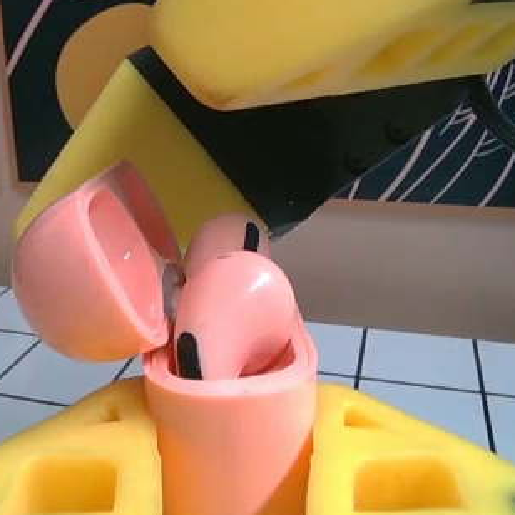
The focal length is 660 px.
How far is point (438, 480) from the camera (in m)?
0.068
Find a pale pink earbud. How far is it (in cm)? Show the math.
Location: (234, 328)
Edge pixels: (176, 315), (296, 315)
Size in the image = 296 - 176 = 120 px
Actual size ≈ 1.5 cm
Distance = focal length * actual size / size in the image = 660 * 1.5 / 120 = 8.2 cm
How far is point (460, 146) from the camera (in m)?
0.647
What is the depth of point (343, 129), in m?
0.165
